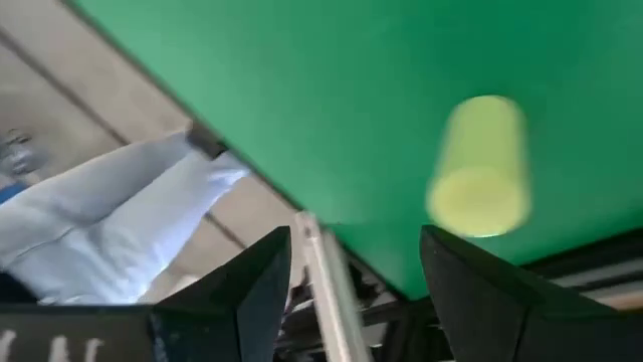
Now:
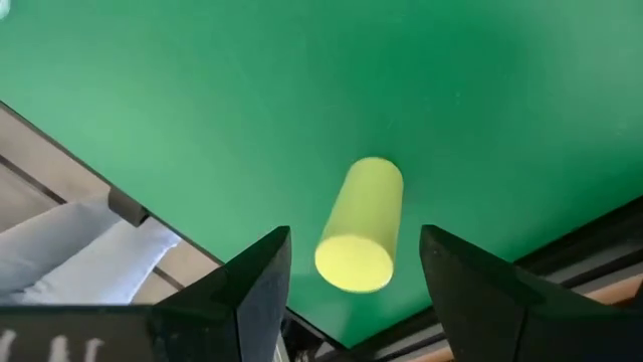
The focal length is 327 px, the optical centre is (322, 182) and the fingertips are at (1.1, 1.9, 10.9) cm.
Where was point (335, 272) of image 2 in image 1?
[455, 210]
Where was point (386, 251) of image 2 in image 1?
[515, 187]
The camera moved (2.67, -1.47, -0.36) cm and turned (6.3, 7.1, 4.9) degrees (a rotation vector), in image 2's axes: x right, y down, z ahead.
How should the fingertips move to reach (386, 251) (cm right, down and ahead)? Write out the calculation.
Same point in image 1: (515, 187)
Lens distortion: small
Without the rotation = (515, 187) rotated by (-6.3, -7.1, -4.9) degrees = (466, 208)
Disparity in x = 466 - 386 = 80 px
Pixels from centre = 466 - 322 = 144 px
Depth = (focal length * move right - pixels from centre * move ahead) / disparity = (327 * 2.67 - 144 * (-0.36)) / 80 = (873.09 - (-51.84)) / 80 = 924.93 / 80 = 11.6 cm
Right of the camera = (x - centre x) * depth / focal length = (386 - 322) * 11.6 / 327 = 2.3 cm
Down from the camera = (y - centre y) * depth / focal length = (251 - 182) * 11.6 / 327 = 2.4 cm
From the fingertips = (right, down, depth) - fingertips = (2.3, 2.4, 11.6) - (1.1, 1.9, 10.9) = (1.2, 0.5, 0.7) cm
Would the fingertips close on that exact spot? yes
